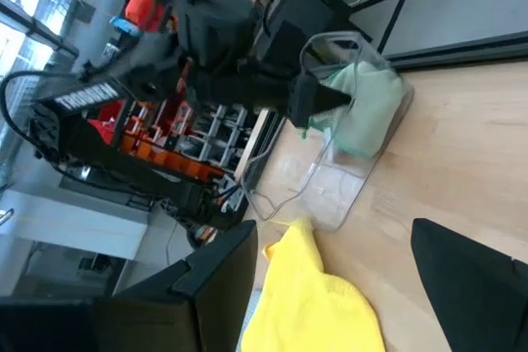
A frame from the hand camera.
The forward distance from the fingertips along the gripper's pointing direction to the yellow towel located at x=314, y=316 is 8.1in.
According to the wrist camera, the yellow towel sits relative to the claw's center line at 9.4in down.
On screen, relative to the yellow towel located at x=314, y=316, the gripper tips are higher.
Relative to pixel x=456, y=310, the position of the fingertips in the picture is higher.
